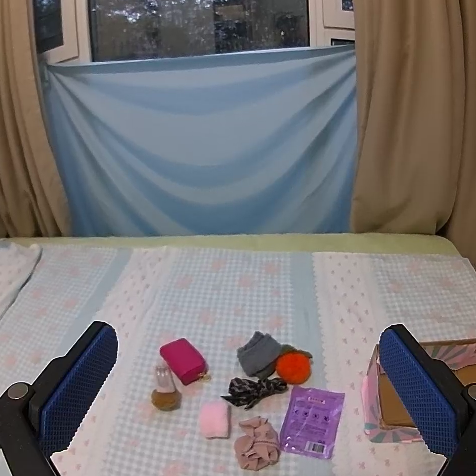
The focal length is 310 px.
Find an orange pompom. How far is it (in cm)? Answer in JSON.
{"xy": [294, 365], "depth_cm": 57.1}
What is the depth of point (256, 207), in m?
1.151
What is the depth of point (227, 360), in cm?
63.6
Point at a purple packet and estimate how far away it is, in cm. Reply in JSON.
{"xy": [313, 421], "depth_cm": 50.4}
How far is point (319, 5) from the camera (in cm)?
79.2
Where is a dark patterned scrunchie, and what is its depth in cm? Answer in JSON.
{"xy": [255, 389], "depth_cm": 54.9}
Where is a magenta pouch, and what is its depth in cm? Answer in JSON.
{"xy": [182, 361], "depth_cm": 59.5}
